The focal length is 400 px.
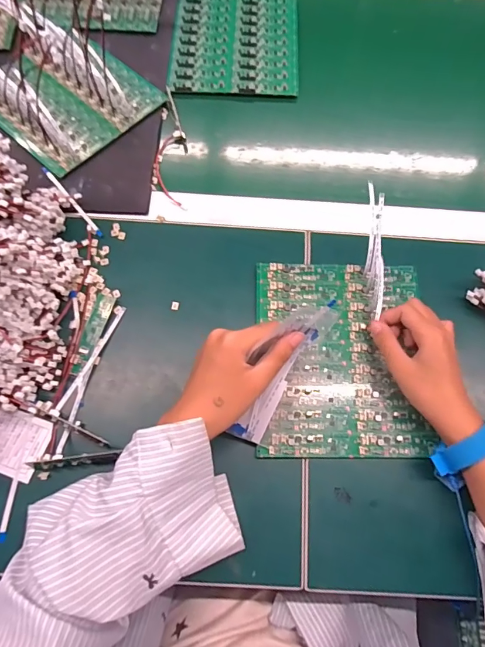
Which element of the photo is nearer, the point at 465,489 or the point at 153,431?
the point at 153,431

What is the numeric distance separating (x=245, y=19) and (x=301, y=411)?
54.1 cm

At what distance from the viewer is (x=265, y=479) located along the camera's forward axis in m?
0.379

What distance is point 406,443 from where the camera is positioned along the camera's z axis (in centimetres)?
37.9

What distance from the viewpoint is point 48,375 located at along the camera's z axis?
1.316 ft

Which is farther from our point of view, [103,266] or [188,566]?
[103,266]

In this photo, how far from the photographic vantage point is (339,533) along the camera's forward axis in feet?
1.200

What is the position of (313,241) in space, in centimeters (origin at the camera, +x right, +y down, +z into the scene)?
(8.0, -9.3, 45.2)

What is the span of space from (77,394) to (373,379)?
289 mm

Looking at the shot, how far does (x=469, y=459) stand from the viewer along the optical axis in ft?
1.104

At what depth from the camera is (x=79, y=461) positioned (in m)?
0.369

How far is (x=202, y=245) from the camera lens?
450mm

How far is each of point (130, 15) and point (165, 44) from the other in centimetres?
6.9

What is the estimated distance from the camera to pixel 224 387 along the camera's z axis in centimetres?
32.2

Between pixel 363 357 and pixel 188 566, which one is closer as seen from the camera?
pixel 188 566

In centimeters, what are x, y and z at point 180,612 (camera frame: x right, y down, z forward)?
(-7.1, 33.2, 48.2)

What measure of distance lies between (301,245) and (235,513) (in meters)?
0.279

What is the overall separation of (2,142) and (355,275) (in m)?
0.382

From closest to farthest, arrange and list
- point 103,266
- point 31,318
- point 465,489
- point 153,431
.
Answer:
point 153,431 → point 465,489 → point 31,318 → point 103,266

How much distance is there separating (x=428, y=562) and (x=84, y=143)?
0.564 meters

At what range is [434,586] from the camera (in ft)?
1.135

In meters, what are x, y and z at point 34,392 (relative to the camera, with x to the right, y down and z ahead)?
(-0.196, 0.065, 0.393)

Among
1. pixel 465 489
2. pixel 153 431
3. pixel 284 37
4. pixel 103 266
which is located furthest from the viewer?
pixel 284 37
